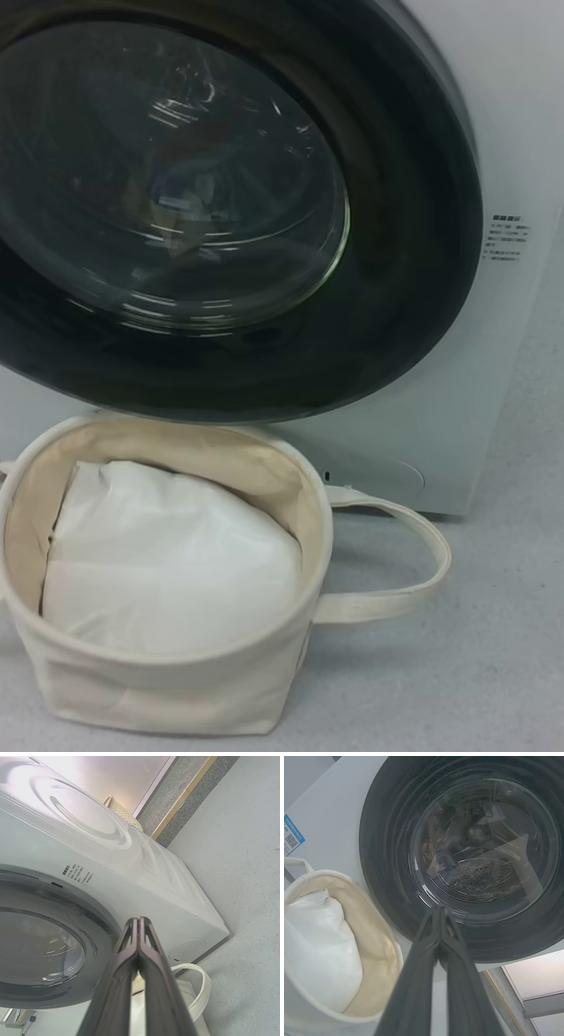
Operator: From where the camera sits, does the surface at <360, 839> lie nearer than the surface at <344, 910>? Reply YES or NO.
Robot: YES
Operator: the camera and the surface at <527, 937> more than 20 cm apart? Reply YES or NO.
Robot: YES
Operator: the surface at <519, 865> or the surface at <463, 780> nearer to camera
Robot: the surface at <463, 780>
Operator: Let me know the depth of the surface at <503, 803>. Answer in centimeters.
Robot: about 35.6 cm
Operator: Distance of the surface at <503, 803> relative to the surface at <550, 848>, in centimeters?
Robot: about 13.2 cm
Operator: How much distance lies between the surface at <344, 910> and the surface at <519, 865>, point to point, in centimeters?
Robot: about 44.8 cm
